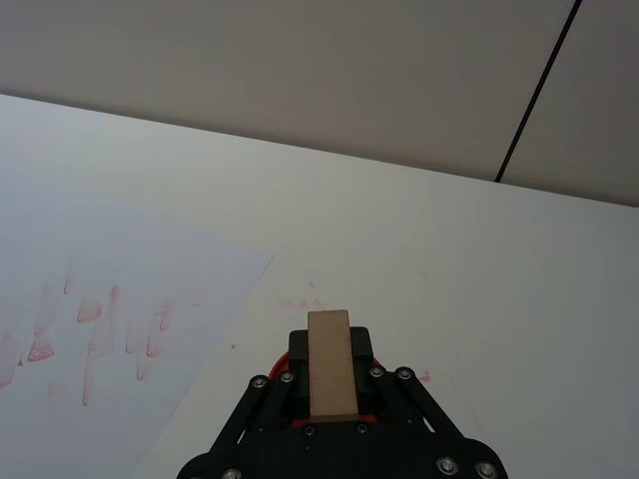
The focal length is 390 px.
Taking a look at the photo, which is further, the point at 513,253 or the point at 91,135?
the point at 91,135

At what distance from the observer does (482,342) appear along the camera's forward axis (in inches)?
9.46

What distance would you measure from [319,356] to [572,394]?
166 millimetres

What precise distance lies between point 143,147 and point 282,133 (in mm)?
129

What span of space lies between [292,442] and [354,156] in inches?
12.28

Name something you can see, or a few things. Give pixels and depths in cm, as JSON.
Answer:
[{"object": "stamp", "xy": [330, 361], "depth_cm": 14.7}]

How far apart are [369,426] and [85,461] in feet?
0.473

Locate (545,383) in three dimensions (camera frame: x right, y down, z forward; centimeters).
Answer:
(13.1, 8.3, 22.4)

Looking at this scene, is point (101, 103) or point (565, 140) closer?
point (565, 140)

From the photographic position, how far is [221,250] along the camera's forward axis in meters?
0.278

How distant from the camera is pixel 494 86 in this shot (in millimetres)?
312

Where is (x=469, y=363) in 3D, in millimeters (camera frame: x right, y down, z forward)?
(89, 73, 229)

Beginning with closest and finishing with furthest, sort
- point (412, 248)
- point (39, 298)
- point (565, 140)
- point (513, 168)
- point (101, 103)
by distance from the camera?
1. point (39, 298)
2. point (412, 248)
3. point (565, 140)
4. point (513, 168)
5. point (101, 103)

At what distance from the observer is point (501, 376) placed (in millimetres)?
224

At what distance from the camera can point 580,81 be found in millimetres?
297

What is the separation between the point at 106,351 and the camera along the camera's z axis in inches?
8.39

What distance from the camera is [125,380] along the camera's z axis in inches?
8.00

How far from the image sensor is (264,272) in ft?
0.874
